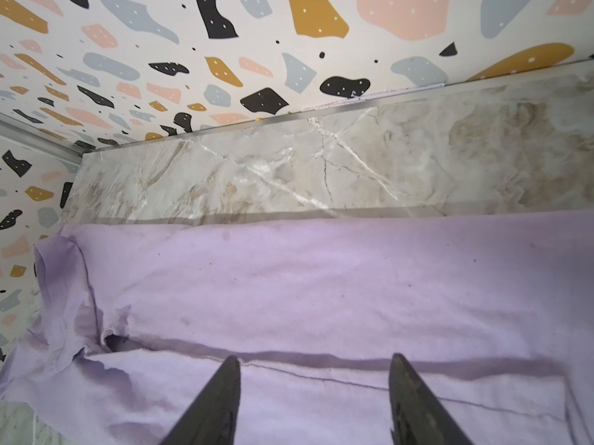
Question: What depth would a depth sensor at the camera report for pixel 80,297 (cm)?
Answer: 42.3 cm

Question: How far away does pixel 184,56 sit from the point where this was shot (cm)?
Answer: 27.0 cm

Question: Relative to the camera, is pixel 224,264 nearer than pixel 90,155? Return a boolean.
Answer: true

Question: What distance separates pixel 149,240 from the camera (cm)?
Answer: 35.9 cm

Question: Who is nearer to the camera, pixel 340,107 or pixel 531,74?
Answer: pixel 531,74

